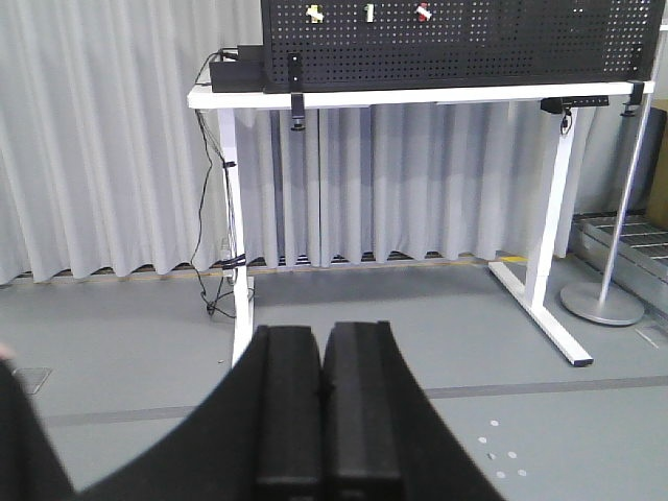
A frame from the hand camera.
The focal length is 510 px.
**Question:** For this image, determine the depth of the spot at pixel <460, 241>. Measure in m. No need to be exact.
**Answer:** about 2.2 m

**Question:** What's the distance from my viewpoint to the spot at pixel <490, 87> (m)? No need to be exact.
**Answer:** about 1.3 m

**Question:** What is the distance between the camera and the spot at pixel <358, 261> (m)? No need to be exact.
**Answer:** about 2.2 m

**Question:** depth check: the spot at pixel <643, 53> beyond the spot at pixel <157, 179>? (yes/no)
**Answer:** no

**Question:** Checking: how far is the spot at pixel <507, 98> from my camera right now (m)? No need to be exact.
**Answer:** about 1.3 m

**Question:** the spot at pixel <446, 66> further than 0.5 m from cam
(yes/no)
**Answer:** yes

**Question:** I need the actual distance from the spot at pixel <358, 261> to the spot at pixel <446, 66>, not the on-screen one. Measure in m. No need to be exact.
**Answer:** about 1.1 m

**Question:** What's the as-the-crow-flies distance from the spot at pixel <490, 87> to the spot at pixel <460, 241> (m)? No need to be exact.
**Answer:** about 1.1 m

